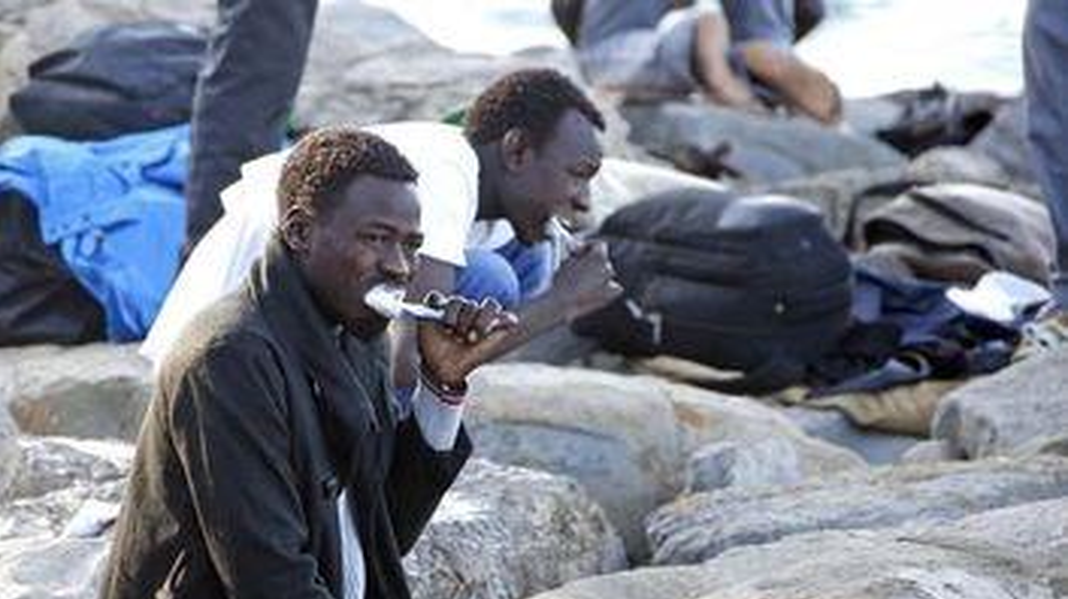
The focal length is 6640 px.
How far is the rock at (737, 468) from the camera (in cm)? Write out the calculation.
Edge pixels: (685, 468), (803, 460)
True size ≈ 25.1 cm
Size in pixels = √((803 − 685)² + (468 − 460)²) = 118 px
Distance = focal length × true size ÷ size in pixels = 6640 × 25.1 ÷ 118 = 1412.4 cm
